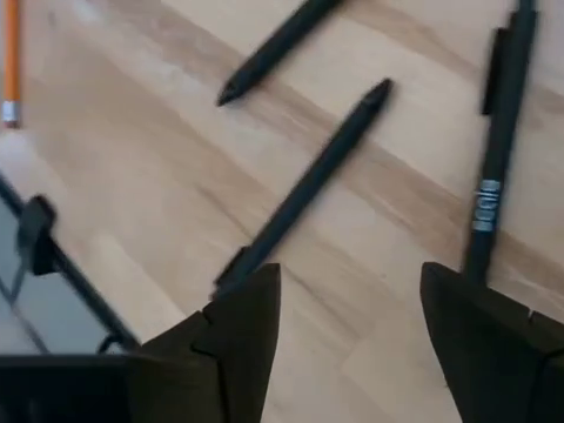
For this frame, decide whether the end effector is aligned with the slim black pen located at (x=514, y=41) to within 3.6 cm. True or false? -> false
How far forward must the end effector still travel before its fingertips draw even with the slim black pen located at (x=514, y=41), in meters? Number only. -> 0.045
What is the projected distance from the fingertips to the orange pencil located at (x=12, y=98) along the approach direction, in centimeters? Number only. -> 19.6
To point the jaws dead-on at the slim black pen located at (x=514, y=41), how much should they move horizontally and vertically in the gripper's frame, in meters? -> 0.058 to the right and 0.065 up
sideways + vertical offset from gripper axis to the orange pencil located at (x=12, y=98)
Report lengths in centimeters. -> 23.5 to the left and 3.8 up
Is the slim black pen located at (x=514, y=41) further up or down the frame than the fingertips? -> up
